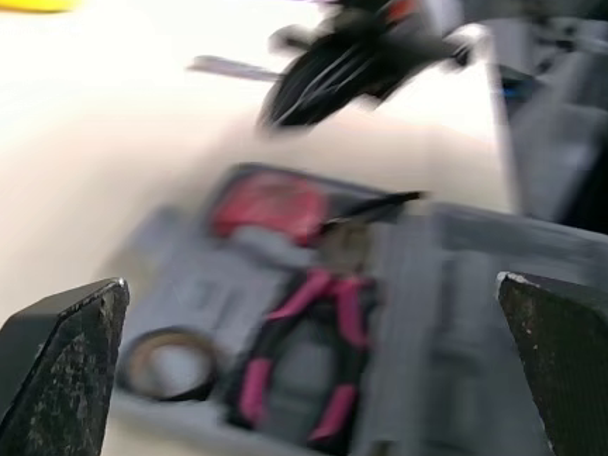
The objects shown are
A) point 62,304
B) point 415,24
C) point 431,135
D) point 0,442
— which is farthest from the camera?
point 431,135

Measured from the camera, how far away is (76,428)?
7.3 cm

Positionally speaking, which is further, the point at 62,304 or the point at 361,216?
the point at 361,216

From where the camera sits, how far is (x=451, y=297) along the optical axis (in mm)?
283

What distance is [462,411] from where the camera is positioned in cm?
23.3

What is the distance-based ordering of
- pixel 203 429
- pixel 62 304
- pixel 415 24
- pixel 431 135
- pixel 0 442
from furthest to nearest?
pixel 431 135 > pixel 415 24 > pixel 203 429 > pixel 62 304 > pixel 0 442

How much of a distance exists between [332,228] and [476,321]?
0.093 meters

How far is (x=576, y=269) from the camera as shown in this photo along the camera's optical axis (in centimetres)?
32.1

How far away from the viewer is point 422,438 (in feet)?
0.713

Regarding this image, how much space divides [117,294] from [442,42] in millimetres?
247

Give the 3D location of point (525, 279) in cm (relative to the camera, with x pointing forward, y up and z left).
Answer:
(9.9, -0.9, -3.9)

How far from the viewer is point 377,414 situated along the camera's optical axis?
0.219m

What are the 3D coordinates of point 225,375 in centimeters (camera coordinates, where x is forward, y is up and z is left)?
(22.9, -6.2, 3.2)

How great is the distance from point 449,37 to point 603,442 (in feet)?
0.853

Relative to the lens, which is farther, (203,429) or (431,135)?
(431,135)

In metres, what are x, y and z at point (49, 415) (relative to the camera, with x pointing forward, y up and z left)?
(0.065, -0.023, 0.031)

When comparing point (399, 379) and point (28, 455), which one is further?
point (399, 379)

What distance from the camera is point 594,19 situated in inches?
13.26

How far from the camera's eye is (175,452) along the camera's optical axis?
0.682 ft

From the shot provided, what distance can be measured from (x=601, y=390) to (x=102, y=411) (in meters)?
0.072

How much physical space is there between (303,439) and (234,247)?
12.1cm

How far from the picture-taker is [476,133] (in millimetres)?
472
